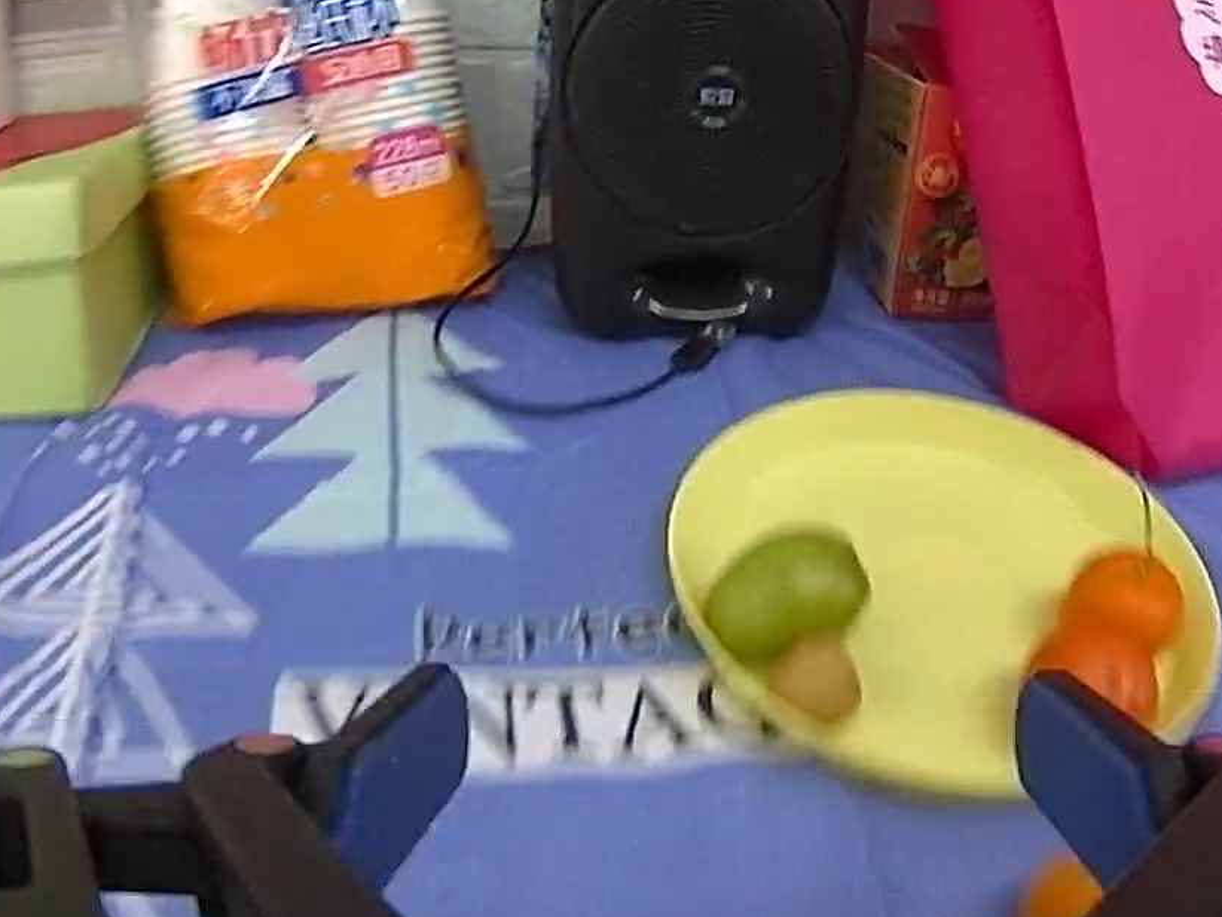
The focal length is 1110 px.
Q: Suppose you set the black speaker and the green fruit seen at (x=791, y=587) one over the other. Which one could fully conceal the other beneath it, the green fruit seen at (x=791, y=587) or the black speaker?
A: The black speaker.
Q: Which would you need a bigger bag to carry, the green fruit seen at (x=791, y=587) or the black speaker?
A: The black speaker.
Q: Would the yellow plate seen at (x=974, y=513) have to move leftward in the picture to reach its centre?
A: Yes.
